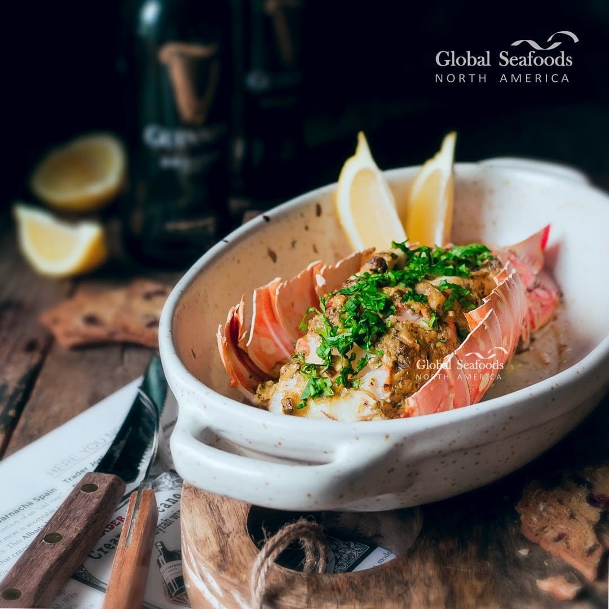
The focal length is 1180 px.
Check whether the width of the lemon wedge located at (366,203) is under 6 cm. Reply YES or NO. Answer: YES
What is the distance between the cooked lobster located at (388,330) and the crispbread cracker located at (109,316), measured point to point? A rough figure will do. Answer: 21 cm
